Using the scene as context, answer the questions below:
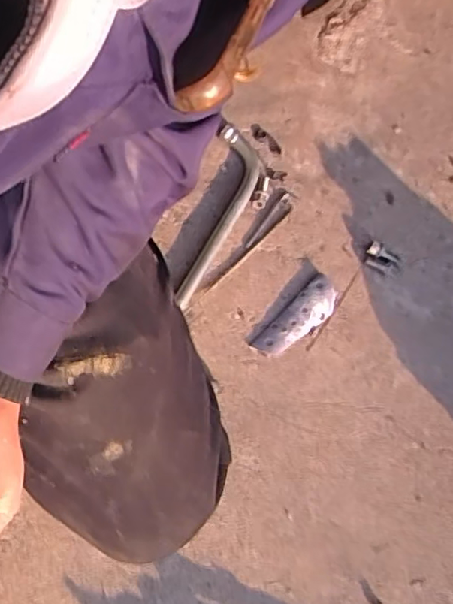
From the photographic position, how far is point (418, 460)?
0.792 metres

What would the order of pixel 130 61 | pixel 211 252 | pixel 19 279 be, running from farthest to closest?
pixel 211 252 → pixel 19 279 → pixel 130 61

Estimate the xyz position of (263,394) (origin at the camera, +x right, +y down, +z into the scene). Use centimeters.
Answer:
(4.2, 12.9, 77.3)

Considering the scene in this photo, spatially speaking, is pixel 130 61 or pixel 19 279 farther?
pixel 19 279

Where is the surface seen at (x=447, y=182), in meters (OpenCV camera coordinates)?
(0.315, -0.166, 0.976)

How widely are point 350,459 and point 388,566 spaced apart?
0.135 metres

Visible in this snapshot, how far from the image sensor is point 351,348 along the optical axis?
0.832 metres

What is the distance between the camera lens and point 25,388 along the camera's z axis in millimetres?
371

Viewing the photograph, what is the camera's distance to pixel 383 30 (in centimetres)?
105.8

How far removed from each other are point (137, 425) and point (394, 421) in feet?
1.582

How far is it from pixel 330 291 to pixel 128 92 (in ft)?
2.138

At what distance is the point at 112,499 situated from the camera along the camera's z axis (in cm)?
41.5

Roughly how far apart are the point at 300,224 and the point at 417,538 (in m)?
0.452

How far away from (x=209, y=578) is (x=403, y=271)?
0.506 meters

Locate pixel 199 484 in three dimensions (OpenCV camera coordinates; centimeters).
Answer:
(-2.4, 14.8, 44.8)

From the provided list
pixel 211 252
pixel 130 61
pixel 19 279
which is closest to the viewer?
pixel 130 61

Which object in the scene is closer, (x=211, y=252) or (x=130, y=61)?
(x=130, y=61)

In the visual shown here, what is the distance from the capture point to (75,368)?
39.8cm

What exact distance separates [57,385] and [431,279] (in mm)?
666

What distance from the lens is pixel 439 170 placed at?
0.988m

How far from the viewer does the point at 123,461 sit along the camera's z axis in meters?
0.416

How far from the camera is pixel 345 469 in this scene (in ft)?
2.490
